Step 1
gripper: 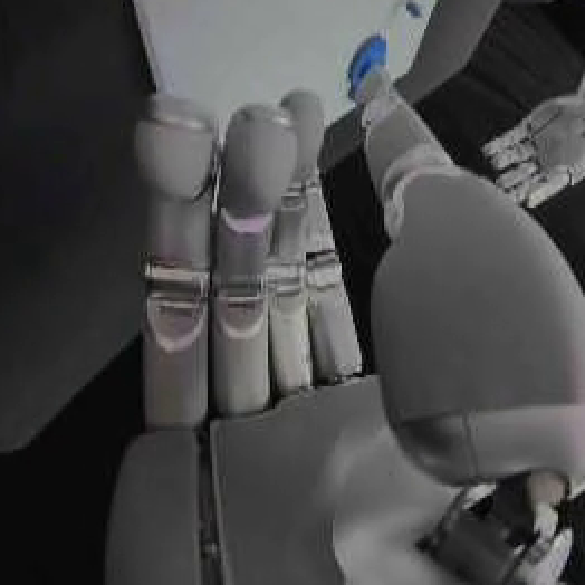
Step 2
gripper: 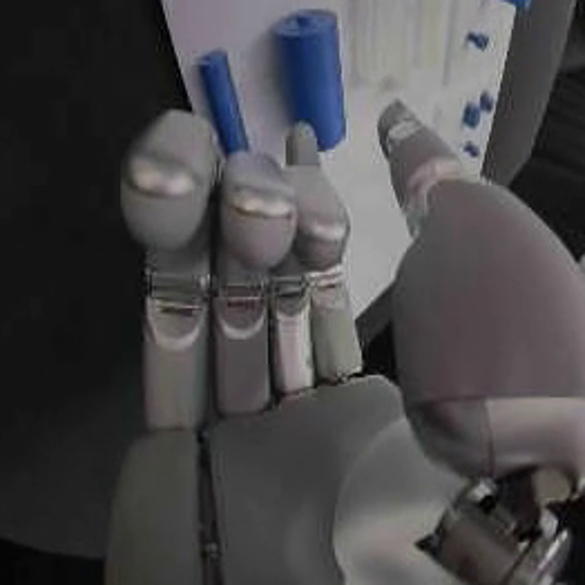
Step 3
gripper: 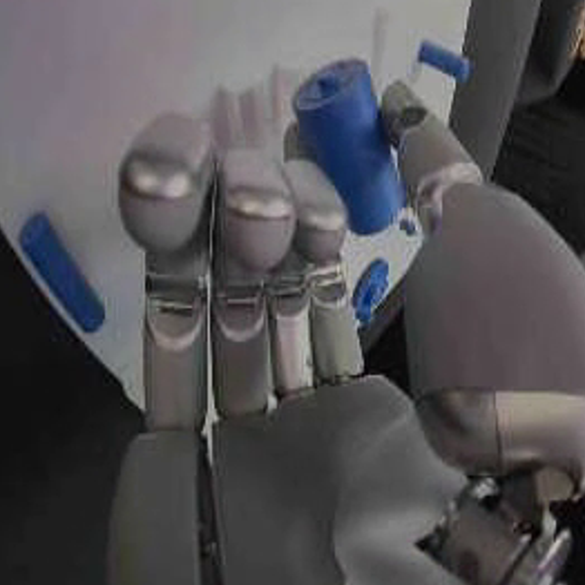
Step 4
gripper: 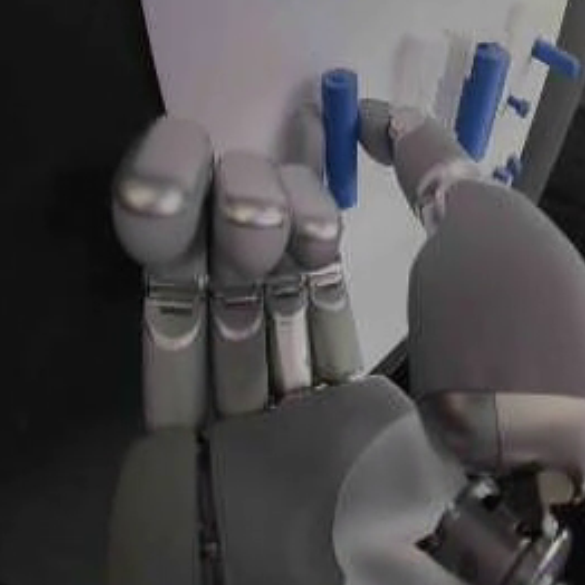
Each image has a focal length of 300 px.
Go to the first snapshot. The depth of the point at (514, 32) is 132.6 centimeters.
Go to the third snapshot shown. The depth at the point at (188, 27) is 10.4 centimeters.
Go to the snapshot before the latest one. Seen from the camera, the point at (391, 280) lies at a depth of 42.2 centimeters.
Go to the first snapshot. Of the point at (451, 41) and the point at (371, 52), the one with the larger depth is the point at (451, 41).
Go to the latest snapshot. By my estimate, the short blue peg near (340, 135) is 11.3 centimeters from the camera.
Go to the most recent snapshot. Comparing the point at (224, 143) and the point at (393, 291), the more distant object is the point at (393, 291).
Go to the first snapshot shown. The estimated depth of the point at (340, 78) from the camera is 30.5 centimeters.
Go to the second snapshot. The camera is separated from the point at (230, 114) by 13.3 centimeters.
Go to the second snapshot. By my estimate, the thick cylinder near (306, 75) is 12.8 centimeters from the camera.
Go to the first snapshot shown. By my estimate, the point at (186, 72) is 18.3 centimeters from the camera.
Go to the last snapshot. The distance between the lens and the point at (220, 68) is 8.9 centimeters.
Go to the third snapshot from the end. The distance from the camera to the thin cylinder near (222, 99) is 12.7 centimeters.
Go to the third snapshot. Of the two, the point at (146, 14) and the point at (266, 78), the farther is the point at (266, 78).
